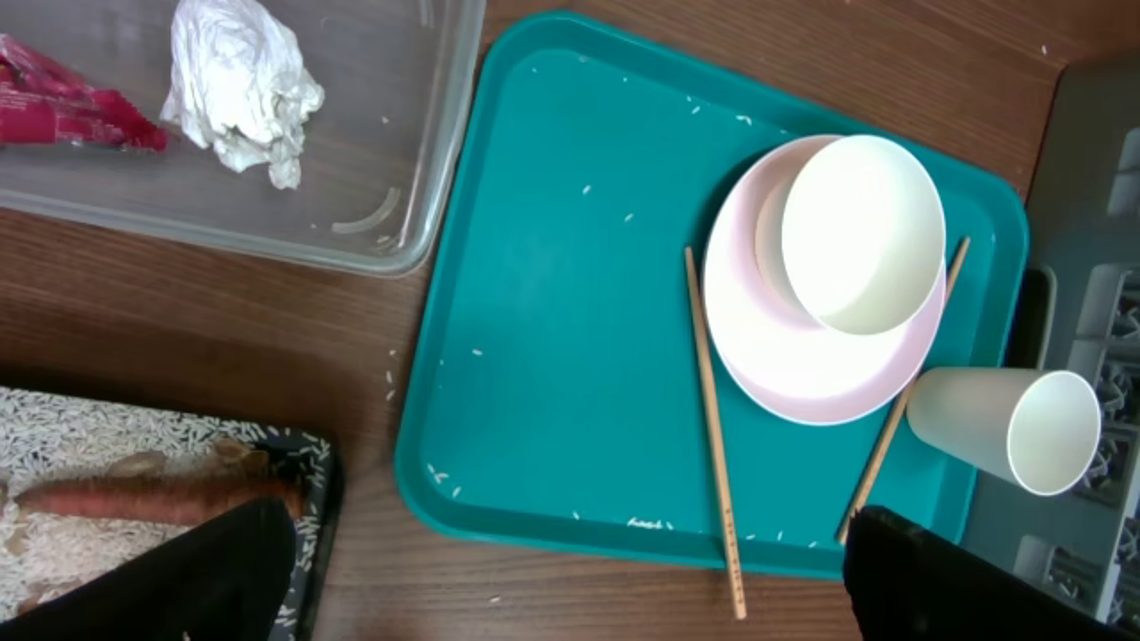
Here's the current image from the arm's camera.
I'd like to know the width of the small white cup. I'd put it at 68 millimetres.
For this image, determine the depth of the white plate. Depth: 383 millimetres.
Can you tell me which is farther away, the red wrapper or the small white cup? The more distant is the small white cup.
